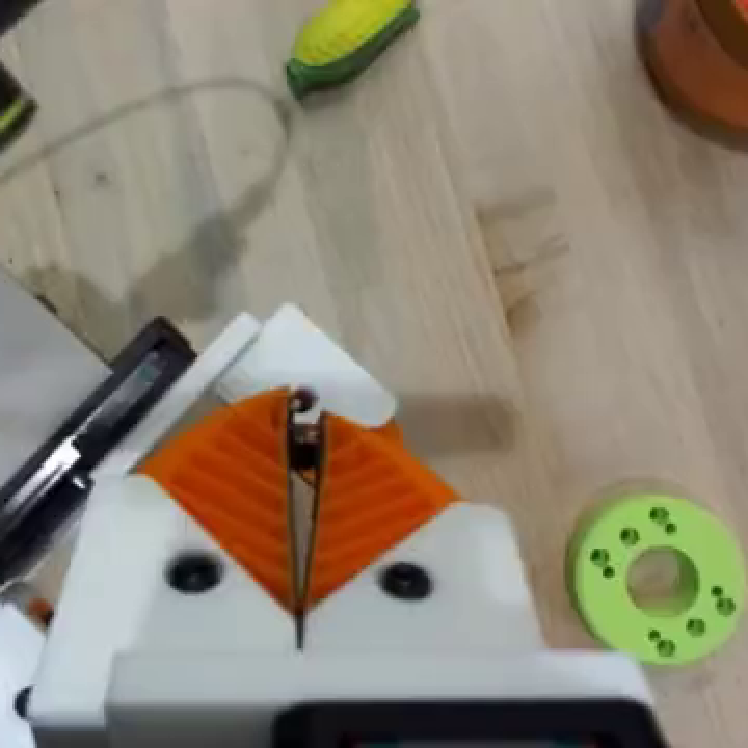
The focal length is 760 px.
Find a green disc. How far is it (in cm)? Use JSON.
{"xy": [674, 630], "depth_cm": 39.8}
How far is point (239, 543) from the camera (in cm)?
14.1
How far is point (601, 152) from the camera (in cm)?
43.1
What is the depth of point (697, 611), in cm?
39.8
